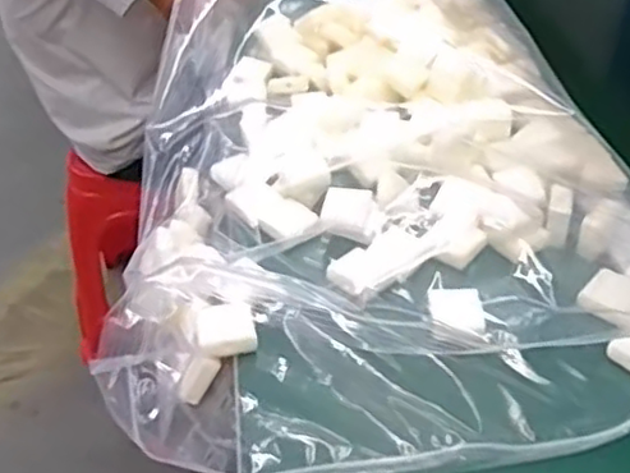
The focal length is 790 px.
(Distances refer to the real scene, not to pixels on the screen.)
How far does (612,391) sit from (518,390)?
0.064m

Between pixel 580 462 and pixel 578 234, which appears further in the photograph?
pixel 578 234

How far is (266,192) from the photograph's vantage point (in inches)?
27.16

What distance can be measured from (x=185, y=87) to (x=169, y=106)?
0.032 metres

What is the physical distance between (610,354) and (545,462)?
10.5 centimetres

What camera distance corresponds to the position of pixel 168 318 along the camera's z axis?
0.472 meters

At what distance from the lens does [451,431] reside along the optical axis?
501mm

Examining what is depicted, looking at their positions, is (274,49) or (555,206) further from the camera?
(274,49)

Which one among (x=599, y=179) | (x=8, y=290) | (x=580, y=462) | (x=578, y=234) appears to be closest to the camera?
(x=580, y=462)

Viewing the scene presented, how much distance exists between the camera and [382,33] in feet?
2.726

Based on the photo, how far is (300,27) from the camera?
0.905 metres

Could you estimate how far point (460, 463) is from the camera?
47.8 cm

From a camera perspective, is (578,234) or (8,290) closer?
(578,234)

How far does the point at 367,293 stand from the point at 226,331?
4.50 inches

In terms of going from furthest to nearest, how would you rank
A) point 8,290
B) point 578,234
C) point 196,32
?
1. point 8,290
2. point 196,32
3. point 578,234

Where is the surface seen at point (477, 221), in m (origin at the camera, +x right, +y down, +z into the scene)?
(0.131, -0.013, 0.637)

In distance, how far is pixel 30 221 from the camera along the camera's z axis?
89.21 inches

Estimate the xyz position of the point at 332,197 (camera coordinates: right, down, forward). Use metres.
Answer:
(0.014, -0.034, 0.658)

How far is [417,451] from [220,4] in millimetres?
580

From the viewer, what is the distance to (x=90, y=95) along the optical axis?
4.263ft

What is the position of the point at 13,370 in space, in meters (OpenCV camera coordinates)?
(-0.671, 0.294, 1.752)

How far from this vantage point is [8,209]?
2.274 m

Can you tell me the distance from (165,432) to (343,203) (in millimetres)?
242
